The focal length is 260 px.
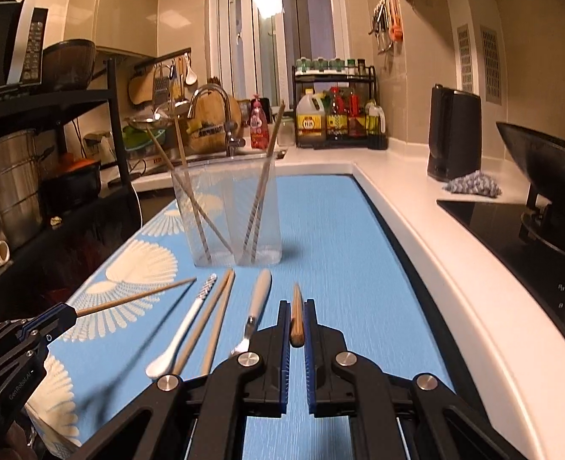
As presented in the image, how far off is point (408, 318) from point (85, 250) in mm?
922

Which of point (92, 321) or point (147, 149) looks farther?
point (147, 149)

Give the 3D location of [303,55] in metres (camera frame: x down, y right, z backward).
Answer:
(-0.973, 0.101, -1.221)

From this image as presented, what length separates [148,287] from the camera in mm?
350

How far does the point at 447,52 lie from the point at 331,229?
0.87 m

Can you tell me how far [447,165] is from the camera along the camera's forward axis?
53.8cm

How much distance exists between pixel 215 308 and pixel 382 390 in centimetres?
27.1

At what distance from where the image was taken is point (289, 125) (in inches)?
49.43

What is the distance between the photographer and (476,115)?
1.537 feet

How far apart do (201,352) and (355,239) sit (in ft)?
0.99

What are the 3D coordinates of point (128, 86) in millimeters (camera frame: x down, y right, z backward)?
(-883, -941, -1206)

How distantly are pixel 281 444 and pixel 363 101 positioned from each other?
1.34 metres

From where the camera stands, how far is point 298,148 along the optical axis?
1.17 meters

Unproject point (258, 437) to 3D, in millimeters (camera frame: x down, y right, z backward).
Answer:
(158, -21, -154)

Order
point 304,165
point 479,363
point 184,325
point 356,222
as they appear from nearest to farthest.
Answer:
point 479,363, point 184,325, point 356,222, point 304,165

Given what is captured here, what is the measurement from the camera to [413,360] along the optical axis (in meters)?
0.20

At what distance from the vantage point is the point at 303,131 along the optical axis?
1139 mm

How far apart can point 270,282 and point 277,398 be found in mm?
278

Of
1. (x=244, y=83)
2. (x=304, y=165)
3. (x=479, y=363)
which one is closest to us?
(x=479, y=363)

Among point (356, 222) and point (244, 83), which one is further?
point (244, 83)

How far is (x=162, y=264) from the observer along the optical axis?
0.41 meters

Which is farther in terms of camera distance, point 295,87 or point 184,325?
point 295,87

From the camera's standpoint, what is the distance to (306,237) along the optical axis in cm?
45.1
